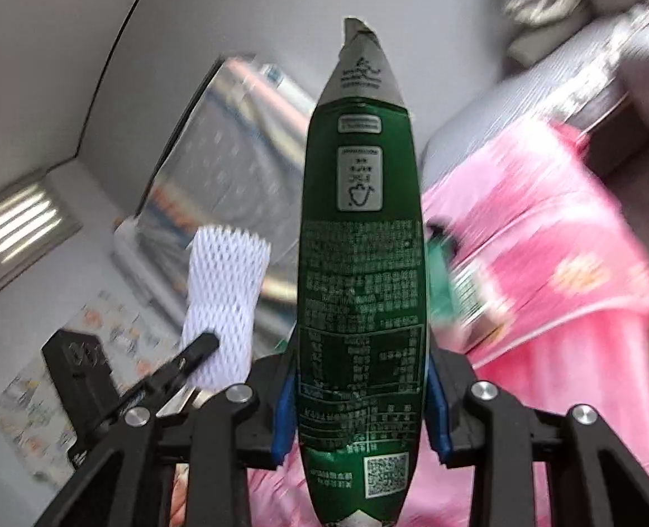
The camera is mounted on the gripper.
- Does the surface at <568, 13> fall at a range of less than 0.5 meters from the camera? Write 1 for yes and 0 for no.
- 0
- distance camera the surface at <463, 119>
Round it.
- I'd estimate 1.56 meters.
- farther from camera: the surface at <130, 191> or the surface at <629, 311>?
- The surface at <130, 191>, I'd say.
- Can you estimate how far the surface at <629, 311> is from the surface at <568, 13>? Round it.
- About 1.80 meters.
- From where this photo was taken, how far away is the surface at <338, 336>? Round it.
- Maybe 0.08 meters.
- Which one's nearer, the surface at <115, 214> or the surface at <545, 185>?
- Going with the surface at <545, 185>.
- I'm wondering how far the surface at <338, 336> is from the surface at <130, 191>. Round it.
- My estimate is 3.36 meters.
